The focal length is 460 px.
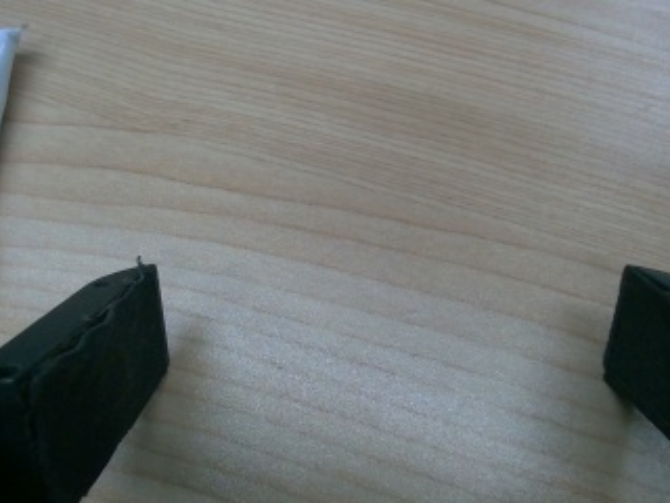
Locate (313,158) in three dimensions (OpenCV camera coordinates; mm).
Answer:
(-6, -25, 121)

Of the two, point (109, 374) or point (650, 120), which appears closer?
point (109, 374)

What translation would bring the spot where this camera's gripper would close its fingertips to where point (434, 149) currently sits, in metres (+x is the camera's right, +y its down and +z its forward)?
(0.015, -0.034, 0.010)

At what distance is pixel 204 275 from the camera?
106 mm

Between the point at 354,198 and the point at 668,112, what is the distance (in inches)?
3.71

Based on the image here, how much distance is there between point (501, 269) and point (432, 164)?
0.109 feet

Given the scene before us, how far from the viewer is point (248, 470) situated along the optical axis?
88 mm

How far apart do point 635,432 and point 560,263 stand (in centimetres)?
3.8

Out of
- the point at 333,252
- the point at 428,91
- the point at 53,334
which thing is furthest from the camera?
the point at 428,91

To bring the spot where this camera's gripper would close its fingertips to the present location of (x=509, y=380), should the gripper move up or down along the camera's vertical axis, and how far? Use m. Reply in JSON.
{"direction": "down", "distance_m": 0.021}

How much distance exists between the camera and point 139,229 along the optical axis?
0.112 meters

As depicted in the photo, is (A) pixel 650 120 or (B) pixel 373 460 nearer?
(B) pixel 373 460

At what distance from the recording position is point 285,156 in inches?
4.80

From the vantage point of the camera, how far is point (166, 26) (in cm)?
14.7

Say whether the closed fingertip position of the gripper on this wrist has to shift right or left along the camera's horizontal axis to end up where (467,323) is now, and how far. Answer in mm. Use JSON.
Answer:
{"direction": "right", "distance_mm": 18}

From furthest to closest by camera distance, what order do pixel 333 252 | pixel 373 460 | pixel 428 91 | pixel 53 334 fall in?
pixel 428 91, pixel 333 252, pixel 373 460, pixel 53 334

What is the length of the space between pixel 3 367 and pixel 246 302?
0.175 feet

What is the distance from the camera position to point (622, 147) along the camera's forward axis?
0.397 feet

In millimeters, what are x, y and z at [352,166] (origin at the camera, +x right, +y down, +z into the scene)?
(5, -22, 120)

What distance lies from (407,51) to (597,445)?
0.116 meters

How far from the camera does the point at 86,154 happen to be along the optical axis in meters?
0.124

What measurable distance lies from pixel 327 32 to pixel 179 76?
0.048m

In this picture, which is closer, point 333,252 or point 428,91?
point 333,252

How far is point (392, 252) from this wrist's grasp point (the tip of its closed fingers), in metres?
0.008

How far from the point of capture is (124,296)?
7.1 cm

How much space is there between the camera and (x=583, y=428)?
90 millimetres

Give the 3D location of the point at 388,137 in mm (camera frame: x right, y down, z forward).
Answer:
(15, -31, 124)
